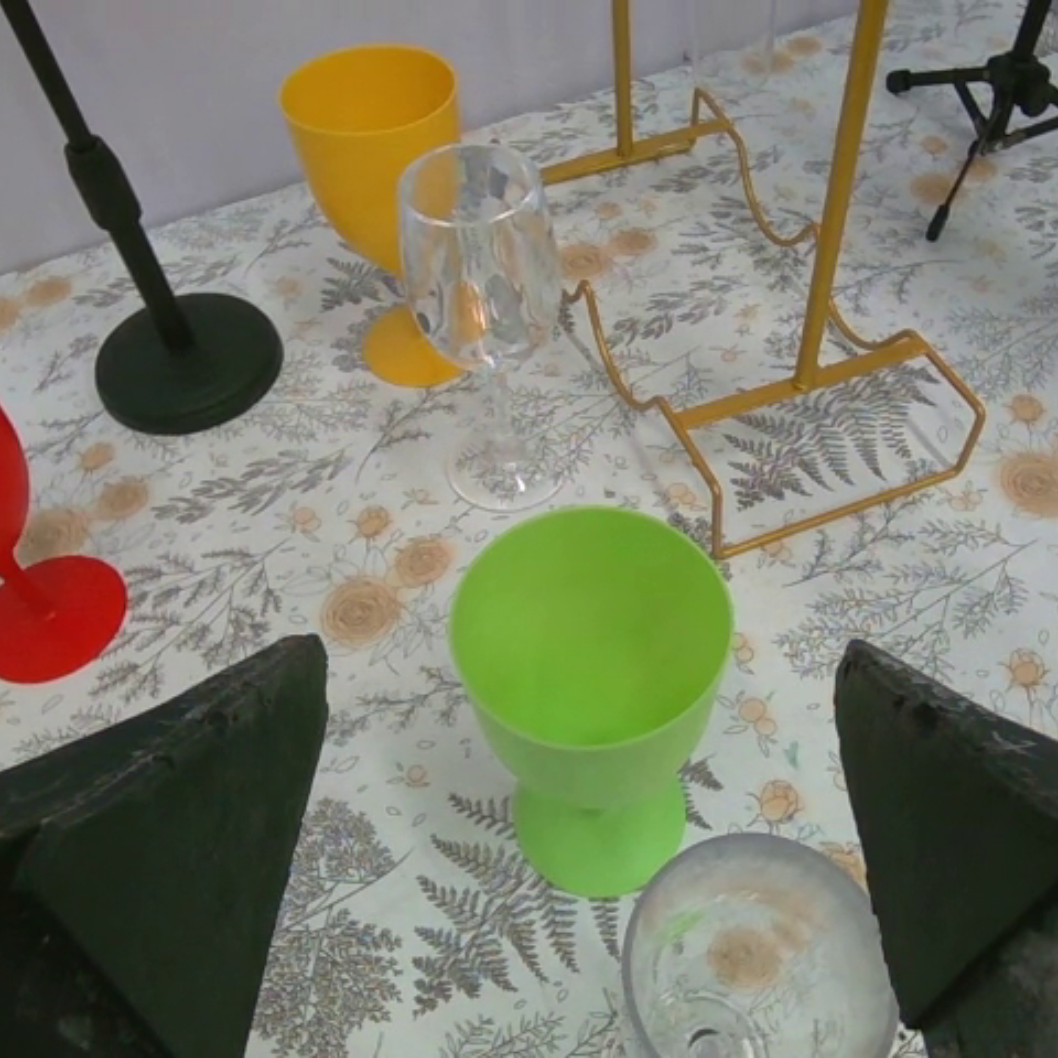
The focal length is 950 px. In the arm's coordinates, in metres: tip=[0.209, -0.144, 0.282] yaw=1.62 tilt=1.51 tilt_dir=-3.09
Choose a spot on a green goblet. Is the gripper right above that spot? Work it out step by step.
Green goblet: pixel (591, 605)
Going straight down, the gripper lands at: (595, 1002)
Error right in the image ≈ 0.000 m
Error up in the image ≈ 0.105 m
Image right, in the arm's axes = (cos(yaw), sin(yaw)) = (cos(1.62), sin(1.62)) = (-0.049, 0.999)
Image up, in the arm's axes = (-sin(yaw), cos(yaw)) = (-0.999, -0.049)
Move = error right × image right + error up × image up = 0.000 × (-0.049, 0.999) + 0.105 × (-0.999, -0.049) = (-0.105, -0.005) m
Goal = tip + move = (0.209, -0.144) + (-0.105, -0.005) = (0.104, -0.149) m
Length of the move = √((-0.105)² + (-0.005)²) = 0.105 m
Lined up (within 0.02 m)? 0.105 ≥ 0.02, so no
